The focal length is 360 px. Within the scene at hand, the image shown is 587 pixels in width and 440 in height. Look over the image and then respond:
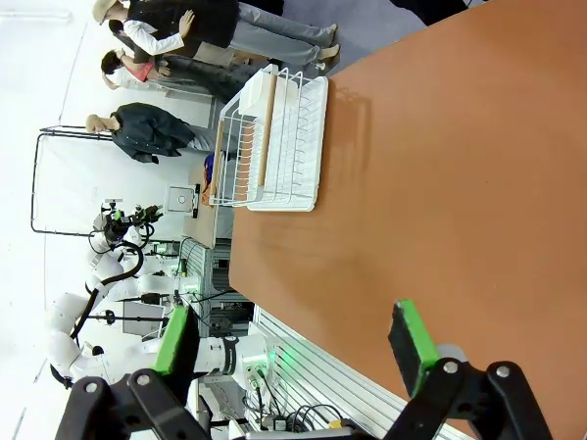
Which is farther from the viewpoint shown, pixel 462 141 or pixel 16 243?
pixel 16 243

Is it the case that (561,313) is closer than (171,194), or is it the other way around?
(561,313)

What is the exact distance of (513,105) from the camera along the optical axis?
0.37 m

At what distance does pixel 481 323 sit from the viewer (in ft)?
1.28

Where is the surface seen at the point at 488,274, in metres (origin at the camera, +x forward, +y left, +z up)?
(0.394, -0.243, -0.068)

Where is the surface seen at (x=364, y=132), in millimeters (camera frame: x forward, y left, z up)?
(663, -135, 168)

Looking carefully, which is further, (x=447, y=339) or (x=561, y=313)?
(x=447, y=339)

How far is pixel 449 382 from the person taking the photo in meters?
0.10

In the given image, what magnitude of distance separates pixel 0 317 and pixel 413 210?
4.34 m

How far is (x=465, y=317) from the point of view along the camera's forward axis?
415 mm

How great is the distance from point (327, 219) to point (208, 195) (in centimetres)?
173.8

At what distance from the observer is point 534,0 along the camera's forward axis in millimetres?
325

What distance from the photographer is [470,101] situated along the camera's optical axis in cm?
43.8

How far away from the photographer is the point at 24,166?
3053 millimetres

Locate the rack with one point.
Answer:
(273,140)

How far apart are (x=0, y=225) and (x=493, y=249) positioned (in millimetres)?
4213

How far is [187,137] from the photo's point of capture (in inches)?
120.80

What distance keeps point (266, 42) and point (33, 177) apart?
2.60 metres

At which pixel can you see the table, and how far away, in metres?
(455, 200), 0.457 metres
